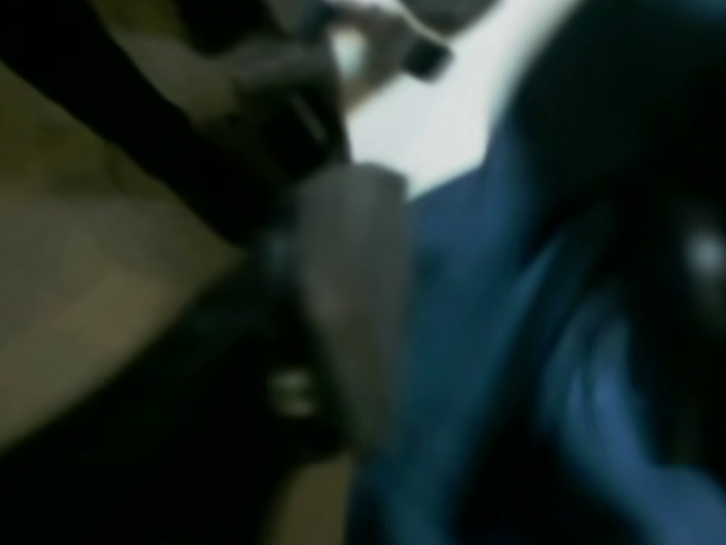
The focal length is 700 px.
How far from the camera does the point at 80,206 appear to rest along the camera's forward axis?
1.27 m

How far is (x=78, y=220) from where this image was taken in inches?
49.93

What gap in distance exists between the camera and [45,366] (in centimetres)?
122.2

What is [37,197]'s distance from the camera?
4.282ft

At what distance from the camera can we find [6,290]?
1.28m

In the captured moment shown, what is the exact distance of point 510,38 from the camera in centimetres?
22.8

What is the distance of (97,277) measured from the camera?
122.9cm
